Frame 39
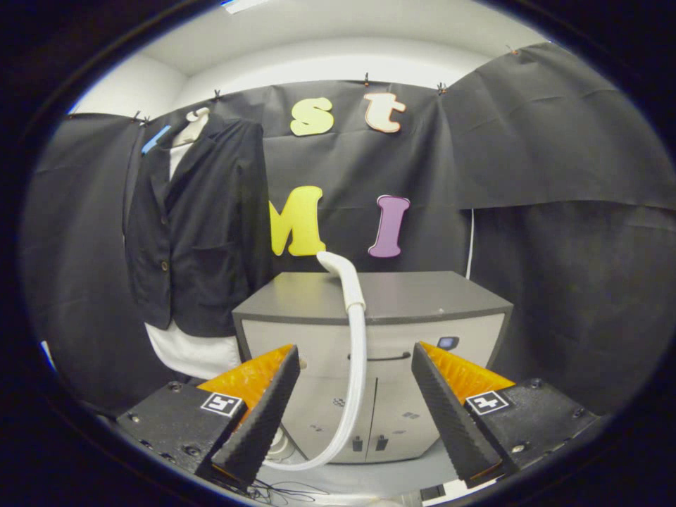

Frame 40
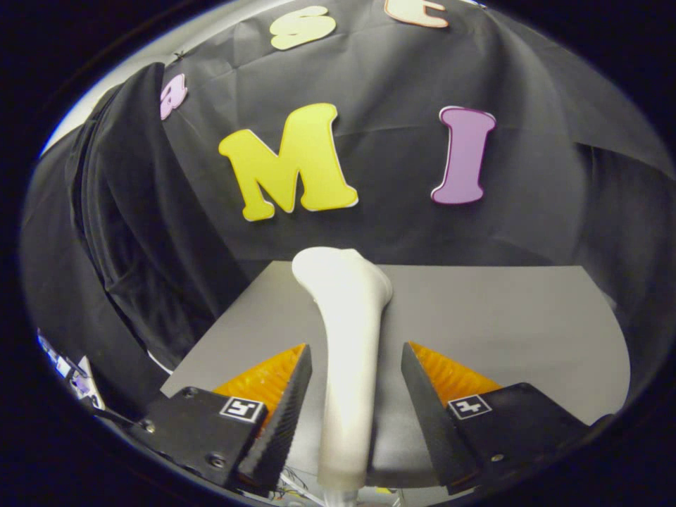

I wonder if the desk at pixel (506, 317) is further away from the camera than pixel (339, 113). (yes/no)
No.
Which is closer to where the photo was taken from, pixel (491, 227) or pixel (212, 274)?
Pixel (212, 274), by the look of it.
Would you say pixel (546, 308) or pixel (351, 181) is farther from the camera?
Pixel (351, 181) is more distant.
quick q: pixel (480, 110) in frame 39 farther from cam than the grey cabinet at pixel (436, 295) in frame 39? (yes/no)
Yes.
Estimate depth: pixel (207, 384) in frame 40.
Around 0.165 meters.
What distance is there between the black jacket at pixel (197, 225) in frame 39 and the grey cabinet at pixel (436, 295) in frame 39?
They're about 0.576 meters apart.
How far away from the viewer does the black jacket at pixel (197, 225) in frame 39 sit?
The camera is 0.468 meters from the black jacket at pixel (197, 225) in frame 39.
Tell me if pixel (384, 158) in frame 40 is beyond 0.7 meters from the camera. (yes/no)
No.
